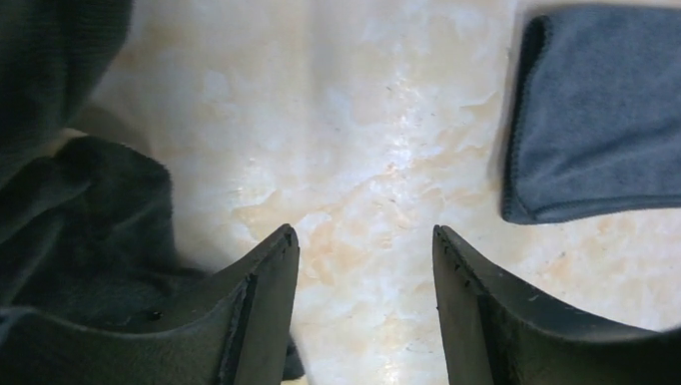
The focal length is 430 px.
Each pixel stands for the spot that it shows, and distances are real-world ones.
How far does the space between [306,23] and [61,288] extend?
161 mm

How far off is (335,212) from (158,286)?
10.6 cm

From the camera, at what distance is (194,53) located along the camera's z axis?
21.5 centimetres

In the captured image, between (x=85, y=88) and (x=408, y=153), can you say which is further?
(x=408, y=153)

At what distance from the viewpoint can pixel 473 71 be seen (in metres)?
0.254

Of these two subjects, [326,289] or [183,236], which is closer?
[183,236]

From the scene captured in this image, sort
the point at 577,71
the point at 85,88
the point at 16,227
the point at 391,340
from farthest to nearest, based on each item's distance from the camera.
the point at 391,340 > the point at 577,71 > the point at 85,88 > the point at 16,227

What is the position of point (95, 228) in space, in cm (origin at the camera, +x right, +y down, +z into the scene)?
(-10.2, 1.5, 18.4)

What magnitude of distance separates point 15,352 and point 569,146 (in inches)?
12.43

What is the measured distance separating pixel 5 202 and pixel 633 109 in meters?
0.353

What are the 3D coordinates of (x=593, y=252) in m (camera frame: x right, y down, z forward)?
(0.203, 0.048, 0.334)

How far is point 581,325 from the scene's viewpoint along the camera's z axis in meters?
0.067

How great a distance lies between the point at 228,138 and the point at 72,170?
0.083 metres

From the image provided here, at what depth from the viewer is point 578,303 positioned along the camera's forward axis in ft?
1.147

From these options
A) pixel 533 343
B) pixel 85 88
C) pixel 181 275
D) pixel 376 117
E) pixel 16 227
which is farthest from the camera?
pixel 376 117

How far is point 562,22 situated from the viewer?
0.835ft

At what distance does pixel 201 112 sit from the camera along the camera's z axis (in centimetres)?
22.6

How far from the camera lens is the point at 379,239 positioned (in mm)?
279

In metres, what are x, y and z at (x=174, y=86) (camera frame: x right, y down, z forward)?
(-0.083, -0.053, 0.218)

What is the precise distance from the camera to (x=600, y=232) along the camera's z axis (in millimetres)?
329

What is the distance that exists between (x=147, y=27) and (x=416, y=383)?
0.300 metres

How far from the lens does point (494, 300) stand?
83 mm

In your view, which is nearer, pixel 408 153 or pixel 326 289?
pixel 408 153
